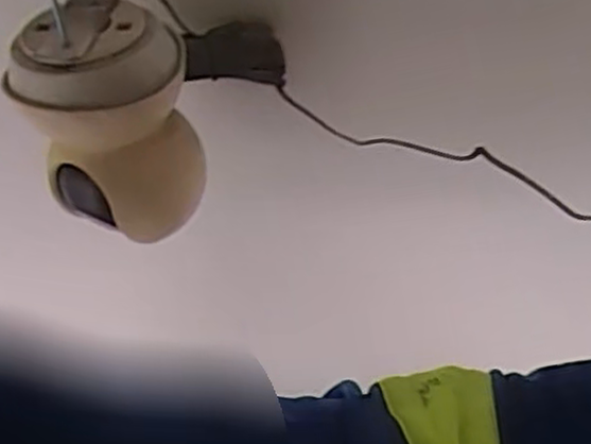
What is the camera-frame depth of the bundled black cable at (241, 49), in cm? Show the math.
Edges: (185, 48), (284, 55)
Actual size parallel to the image plane: about 5.1 cm
Size in pixels = sqrt((284 - 185)^2 + (55 - 48)^2) = 99 px
Focal length: about 780 px
Depth = focal length * actual size / size in pixels = 780 * 5.1 / 99 = 40.2 cm
